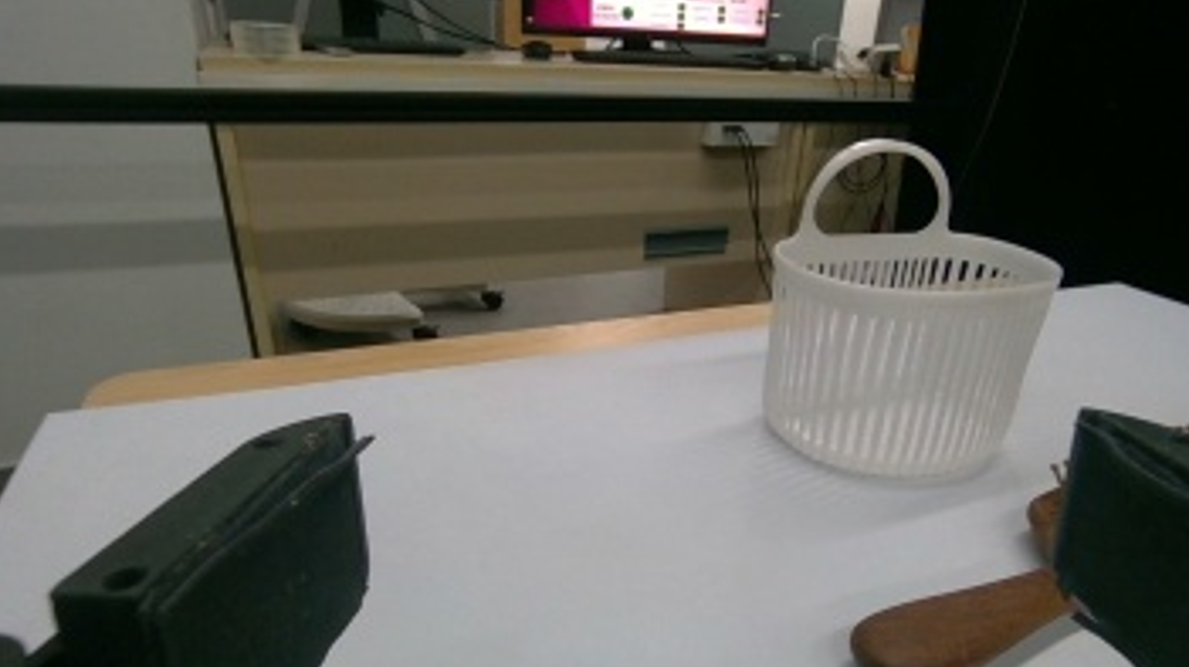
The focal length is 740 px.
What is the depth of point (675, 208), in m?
1.601
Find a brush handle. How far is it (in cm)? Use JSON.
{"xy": [943, 634], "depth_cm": 23.1}
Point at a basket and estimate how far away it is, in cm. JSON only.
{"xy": [912, 309], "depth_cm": 30.0}
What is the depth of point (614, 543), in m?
0.293
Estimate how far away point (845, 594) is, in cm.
27.2
